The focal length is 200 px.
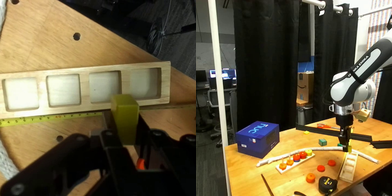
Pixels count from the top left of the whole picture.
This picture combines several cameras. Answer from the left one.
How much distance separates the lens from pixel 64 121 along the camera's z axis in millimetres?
252

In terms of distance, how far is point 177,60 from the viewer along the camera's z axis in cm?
116.5

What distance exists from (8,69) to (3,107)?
0.148 feet

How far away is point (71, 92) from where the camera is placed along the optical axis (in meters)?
0.242

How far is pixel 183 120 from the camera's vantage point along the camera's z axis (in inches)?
10.89

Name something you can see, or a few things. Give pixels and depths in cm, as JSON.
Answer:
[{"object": "wooden board", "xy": [85, 89], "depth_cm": 23.9}, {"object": "block", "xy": [125, 120], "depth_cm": 15.0}]

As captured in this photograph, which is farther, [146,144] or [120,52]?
[120,52]

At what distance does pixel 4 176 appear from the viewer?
254 millimetres

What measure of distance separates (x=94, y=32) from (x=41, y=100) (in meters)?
0.101

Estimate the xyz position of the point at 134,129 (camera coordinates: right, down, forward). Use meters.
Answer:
(0.027, 0.024, 0.154)

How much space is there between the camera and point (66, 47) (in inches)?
9.21

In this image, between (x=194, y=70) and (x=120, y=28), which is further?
(x=194, y=70)

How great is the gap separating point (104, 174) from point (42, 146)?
0.167 meters

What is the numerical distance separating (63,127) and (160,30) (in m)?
0.565

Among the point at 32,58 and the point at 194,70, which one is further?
the point at 194,70

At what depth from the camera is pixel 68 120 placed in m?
0.253

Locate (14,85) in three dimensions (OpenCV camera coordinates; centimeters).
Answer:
(-9.9, -1.5, 23.0)

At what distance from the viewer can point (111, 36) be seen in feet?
0.786
